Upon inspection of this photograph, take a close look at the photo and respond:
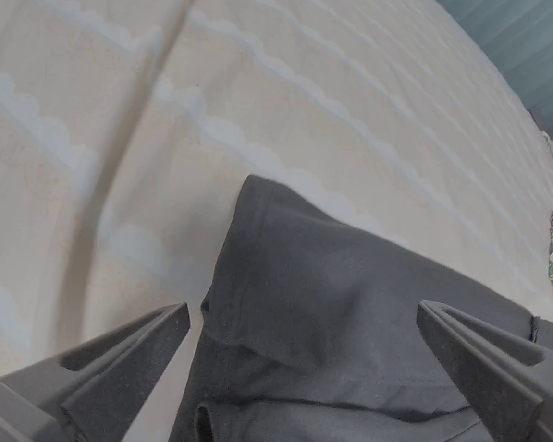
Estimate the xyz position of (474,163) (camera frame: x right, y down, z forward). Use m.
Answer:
(0.274, -0.072, 0.276)

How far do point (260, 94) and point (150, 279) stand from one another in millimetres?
132

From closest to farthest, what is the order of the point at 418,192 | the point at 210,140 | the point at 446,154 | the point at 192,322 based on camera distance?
the point at 192,322
the point at 210,140
the point at 418,192
the point at 446,154

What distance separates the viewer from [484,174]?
0.283m

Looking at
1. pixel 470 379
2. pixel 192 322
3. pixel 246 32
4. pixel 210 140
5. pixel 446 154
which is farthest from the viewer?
pixel 446 154

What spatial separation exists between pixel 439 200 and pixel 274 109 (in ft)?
0.597

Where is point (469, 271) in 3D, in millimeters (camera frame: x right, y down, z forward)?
(195, 58, 211)

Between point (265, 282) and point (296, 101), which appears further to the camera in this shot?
point (296, 101)

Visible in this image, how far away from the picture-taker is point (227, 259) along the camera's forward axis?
118 mm

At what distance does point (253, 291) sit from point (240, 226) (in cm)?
3.2

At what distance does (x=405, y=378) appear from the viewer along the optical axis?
0.462 feet

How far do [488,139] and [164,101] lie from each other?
1.624 feet

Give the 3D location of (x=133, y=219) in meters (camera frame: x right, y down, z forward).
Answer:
(-0.068, 0.000, 0.111)

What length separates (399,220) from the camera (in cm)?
18.2

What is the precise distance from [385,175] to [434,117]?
158 mm

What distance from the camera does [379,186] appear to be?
182 mm

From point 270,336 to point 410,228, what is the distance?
5.46 inches

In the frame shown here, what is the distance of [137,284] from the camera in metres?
0.107

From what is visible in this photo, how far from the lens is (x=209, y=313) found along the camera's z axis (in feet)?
0.364

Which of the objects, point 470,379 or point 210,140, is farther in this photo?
point 210,140

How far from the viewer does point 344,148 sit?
17.6cm

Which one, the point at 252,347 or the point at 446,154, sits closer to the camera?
the point at 252,347

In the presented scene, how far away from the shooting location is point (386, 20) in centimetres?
29.1
